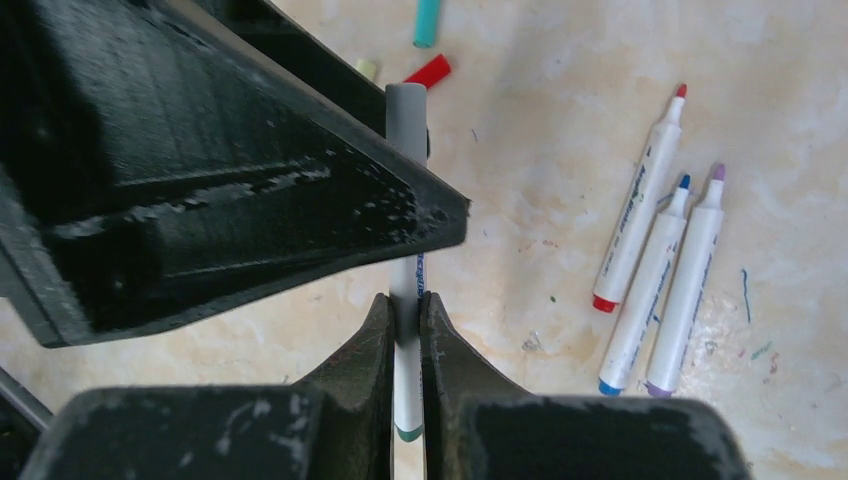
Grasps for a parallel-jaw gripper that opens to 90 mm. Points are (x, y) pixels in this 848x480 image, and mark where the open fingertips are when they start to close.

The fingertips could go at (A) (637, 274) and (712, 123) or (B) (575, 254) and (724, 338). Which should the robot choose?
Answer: B

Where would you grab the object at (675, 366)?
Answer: [[589, 245], [725, 270]]

